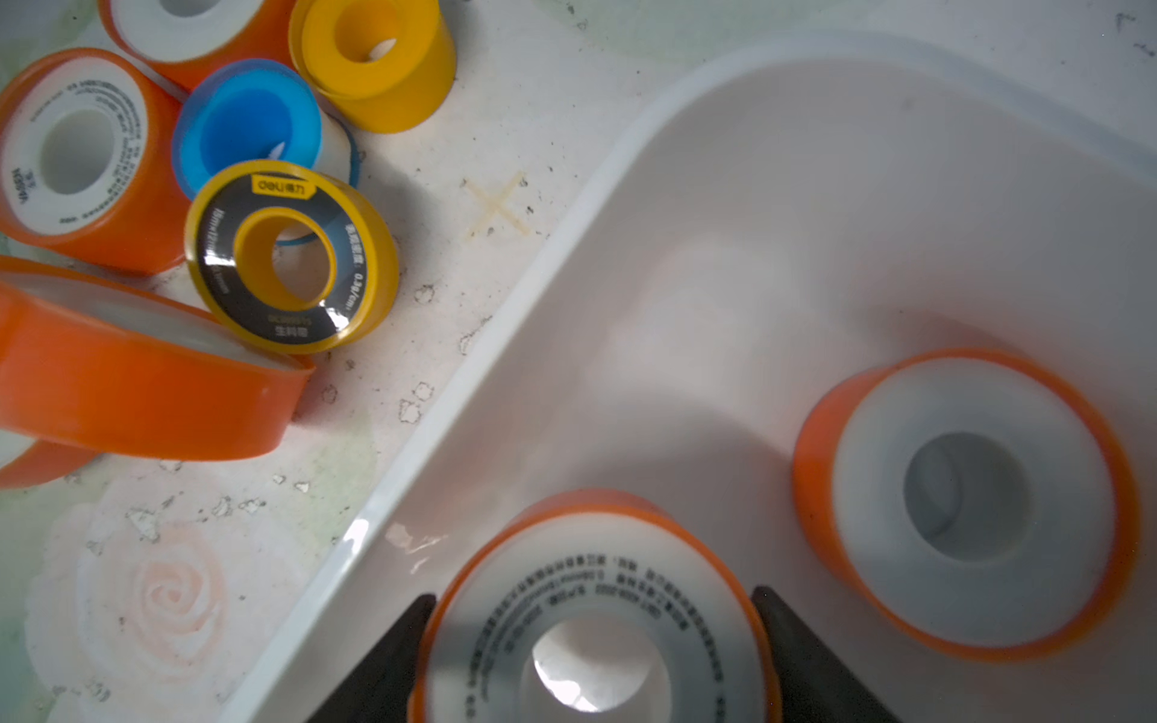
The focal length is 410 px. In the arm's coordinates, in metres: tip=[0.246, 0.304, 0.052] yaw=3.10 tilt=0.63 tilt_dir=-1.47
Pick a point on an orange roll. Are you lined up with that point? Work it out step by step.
Orange roll: at (187, 38)
Spot straight below the gripper: (597, 563)
Error right in the image ≈ -0.148 m
Error up in the image ≈ 0.169 m
Image right, in the arm's axes = (cos(yaw), sin(yaw)) = (cos(3.10), sin(3.10)) = (-0.999, 0.042)
Image up, in the arm's axes = (-sin(yaw), cos(yaw)) = (-0.042, -0.999)
Move = error right * image right + error up * image up = -0.148 * (-0.999, 0.042) + 0.169 * (-0.042, -0.999) = (0.141, -0.175) m
Goal = tip + move = (0.246, 0.304) + (0.141, -0.175) = (0.387, 0.129) m
Length of the move = sqrt(0.141^2 + (-0.175)^2) = 0.225 m
Lined up (within 0.02 m)? 0.225 >= 0.02, so no
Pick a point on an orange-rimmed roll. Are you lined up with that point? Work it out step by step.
Orange-rimmed roll: at (126, 375)
Spot straight below the gripper: (597, 563)
Error right in the image ≈ -0.104 m
Error up in the image ≈ 0.049 m
Image right, in the arm's axes = (cos(yaw), sin(yaw)) = (cos(3.10), sin(3.10)) = (-0.999, 0.042)
Image up, in the arm's axes = (-sin(yaw), cos(yaw)) = (-0.042, -0.999)
Move = error right * image right + error up * image up = -0.104 * (-0.999, 0.042) + 0.049 * (-0.042, -0.999) = (0.102, -0.053) m
Goal = tip + move = (0.246, 0.304) + (0.102, -0.053) = (0.348, 0.251) m
Length of the move = sqrt(0.102^2 + (-0.053)^2) = 0.115 m
Lined up (within 0.02 m)? 0.115 >= 0.02, so no
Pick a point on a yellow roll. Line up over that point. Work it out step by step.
Yellow roll: at (391, 91)
Spot straight below the gripper: (597, 563)
Error right in the image ≈ -0.075 m
Error up in the image ≈ 0.152 m
Image right, in the arm's axes = (cos(yaw), sin(yaw)) = (cos(3.10), sin(3.10)) = (-0.999, 0.042)
Image up, in the arm's axes = (-sin(yaw), cos(yaw)) = (-0.042, -0.999)
Move = error right * image right + error up * image up = -0.075 * (-0.999, 0.042) + 0.152 * (-0.042, -0.999) = (0.069, -0.155) m
Goal = tip + move = (0.246, 0.304) + (0.069, -0.155) = (0.315, 0.149) m
Length of the move = sqrt(0.069^2 + (-0.155)^2) = 0.170 m
Lined up before the move (within 0.02 m)? 0.170 >= 0.02, so no
